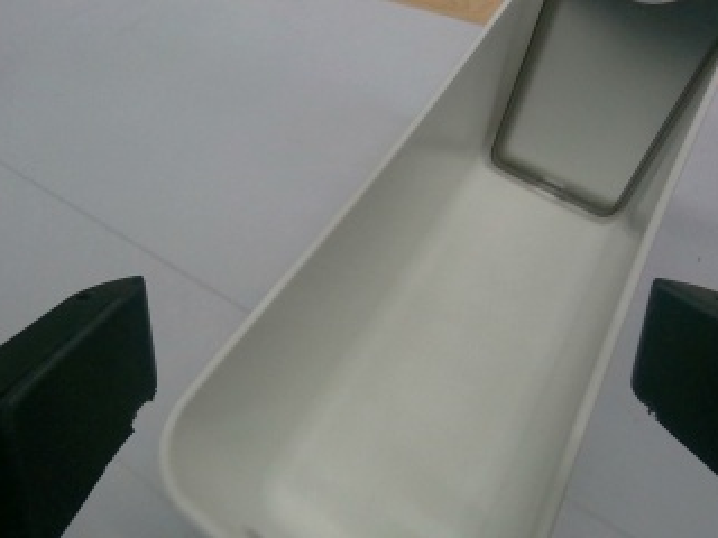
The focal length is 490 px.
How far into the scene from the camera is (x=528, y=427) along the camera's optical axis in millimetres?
221

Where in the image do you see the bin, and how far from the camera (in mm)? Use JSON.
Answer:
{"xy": [434, 337], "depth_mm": 246}

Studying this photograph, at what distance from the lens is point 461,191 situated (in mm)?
293

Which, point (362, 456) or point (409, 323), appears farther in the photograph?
point (409, 323)

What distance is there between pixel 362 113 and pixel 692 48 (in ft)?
0.635

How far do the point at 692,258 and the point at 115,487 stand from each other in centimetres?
31.0

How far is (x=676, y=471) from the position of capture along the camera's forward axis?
0.209 meters

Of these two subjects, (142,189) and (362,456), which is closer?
(362,456)

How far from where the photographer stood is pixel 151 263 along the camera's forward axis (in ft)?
0.929

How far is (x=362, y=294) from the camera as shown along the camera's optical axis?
0.236m

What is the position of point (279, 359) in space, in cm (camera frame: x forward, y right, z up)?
(18.3, -3.0, -3.4)

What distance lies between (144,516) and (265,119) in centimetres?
25.7

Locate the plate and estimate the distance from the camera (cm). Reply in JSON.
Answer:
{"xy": [600, 101], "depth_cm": 25.1}

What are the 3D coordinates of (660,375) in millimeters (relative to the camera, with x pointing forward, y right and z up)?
(87, 53, -19)

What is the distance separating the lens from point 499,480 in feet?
0.689

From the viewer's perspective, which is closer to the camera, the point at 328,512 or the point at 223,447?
the point at 223,447

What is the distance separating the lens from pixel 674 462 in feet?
0.690

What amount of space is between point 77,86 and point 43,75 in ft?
0.133

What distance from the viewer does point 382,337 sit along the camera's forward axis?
0.247 metres
